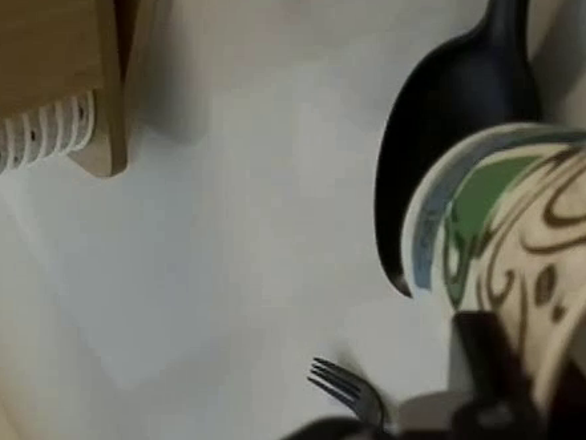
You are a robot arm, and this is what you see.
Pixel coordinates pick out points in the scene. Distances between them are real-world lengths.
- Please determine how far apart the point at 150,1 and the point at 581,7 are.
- about 241 mm
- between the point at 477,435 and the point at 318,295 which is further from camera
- the point at 318,295
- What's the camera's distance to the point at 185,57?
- about 493 mm
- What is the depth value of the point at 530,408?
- about 134 mm
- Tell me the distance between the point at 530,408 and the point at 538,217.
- about 45 mm
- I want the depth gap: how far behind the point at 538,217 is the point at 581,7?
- about 142 mm
